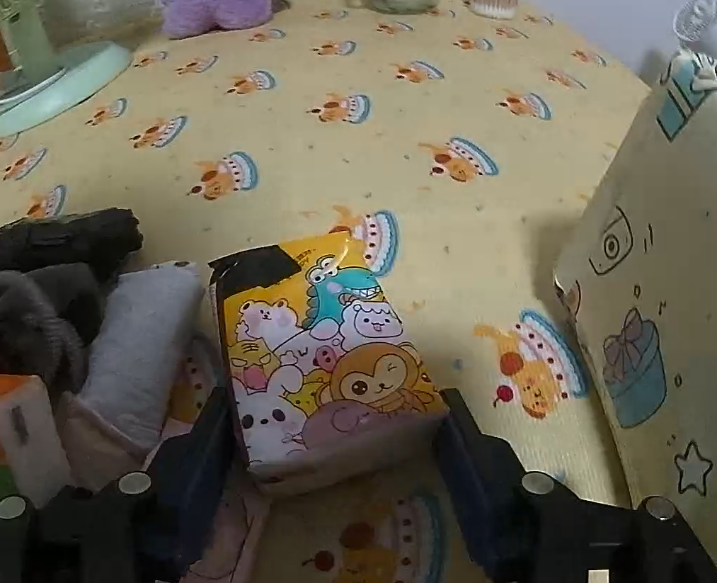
When you look at this photo, can you tell me which of the two, the spot at pixel x=13, y=335 or the spot at pixel x=368, y=198, is positioned farther away from the camera that took it?
Answer: The spot at pixel x=368, y=198
how far away is the light grey cushion located at x=140, y=347 from the camera in this shot
(Unit: cm)
Answer: 12.4 cm
how far is it the yellow tissue pack located at x=331, y=347 to the light grey cushion located at x=140, y=347
(Unit: cm)
Answer: 6.3 cm
